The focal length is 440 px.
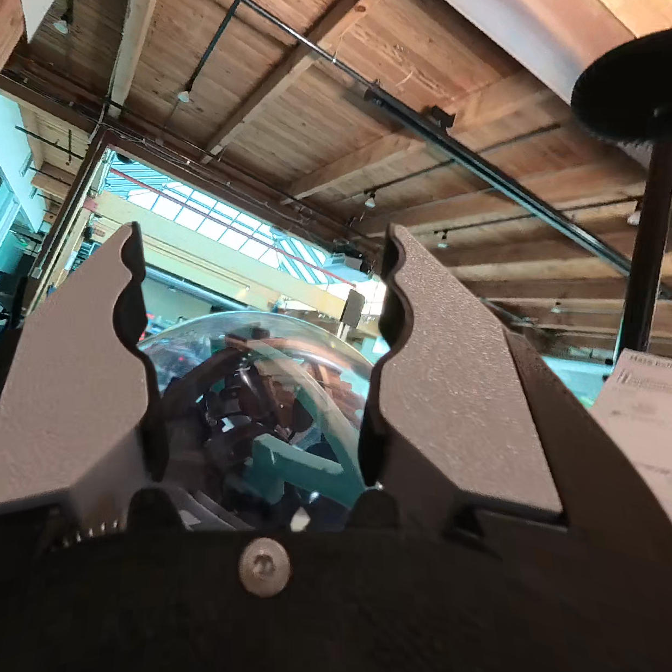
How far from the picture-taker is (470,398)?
3.23 inches

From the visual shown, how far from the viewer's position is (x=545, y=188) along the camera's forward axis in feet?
13.795

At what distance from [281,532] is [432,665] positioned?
0.061 feet

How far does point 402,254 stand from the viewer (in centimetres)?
11.5

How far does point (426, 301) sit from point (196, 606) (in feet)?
0.234

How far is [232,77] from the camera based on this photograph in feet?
12.470

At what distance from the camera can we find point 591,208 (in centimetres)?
459.4

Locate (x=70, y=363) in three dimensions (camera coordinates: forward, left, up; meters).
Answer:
(0.075, 0.049, -0.005)

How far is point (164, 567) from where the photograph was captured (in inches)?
2.05

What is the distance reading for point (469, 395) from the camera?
0.271 ft

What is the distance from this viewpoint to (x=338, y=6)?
2658 mm

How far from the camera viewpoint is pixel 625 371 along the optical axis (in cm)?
75.6

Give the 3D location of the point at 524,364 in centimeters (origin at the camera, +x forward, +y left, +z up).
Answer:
(9.0, -3.4, -0.3)

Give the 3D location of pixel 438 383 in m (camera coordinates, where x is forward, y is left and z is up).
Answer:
(0.084, -0.017, -0.007)
